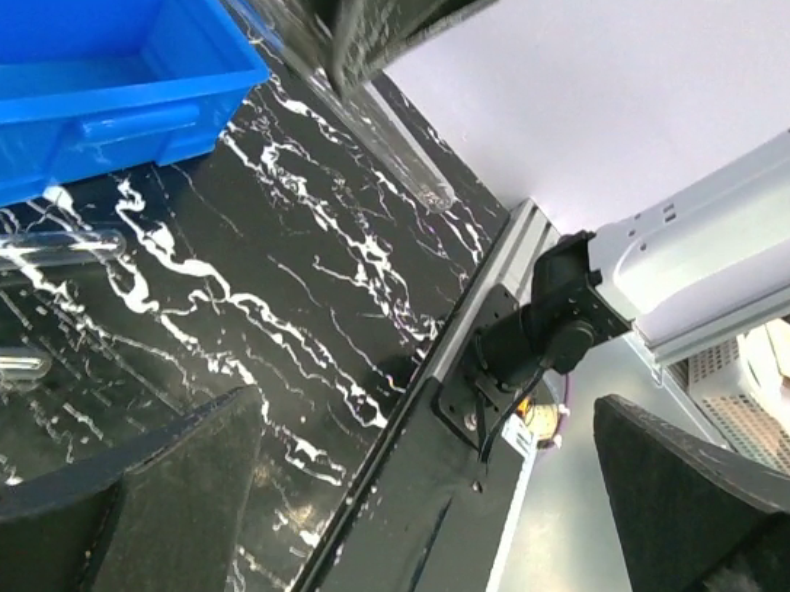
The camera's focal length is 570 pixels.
With respect to the gripper tips, the lateral displacement of the blue bin at (101, 76) is 22.8 cm to the left.
The approach-axis offset between the TCP and the blue bin at (101, 76) is 29.7 cm.
